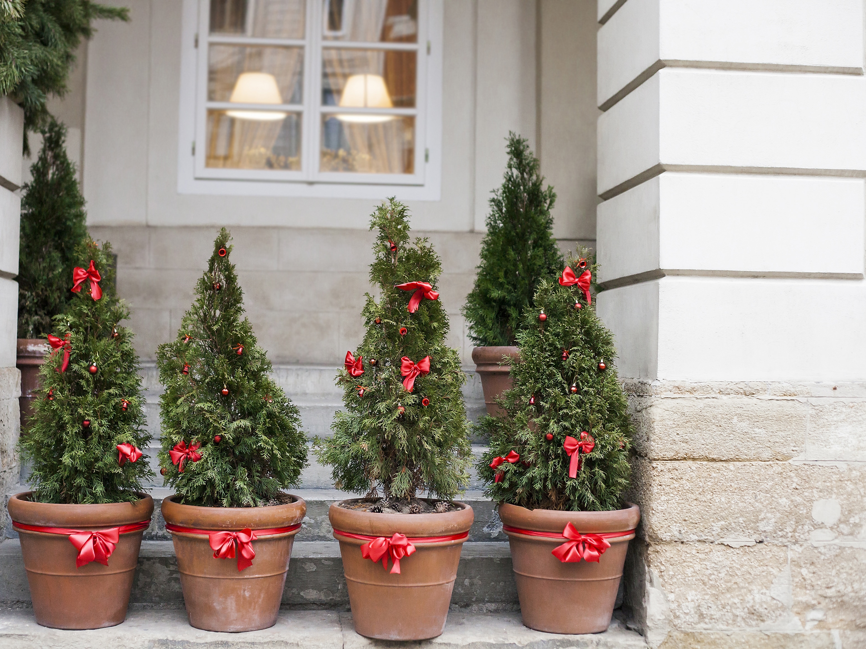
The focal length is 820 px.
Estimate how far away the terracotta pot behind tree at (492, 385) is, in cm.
441.4
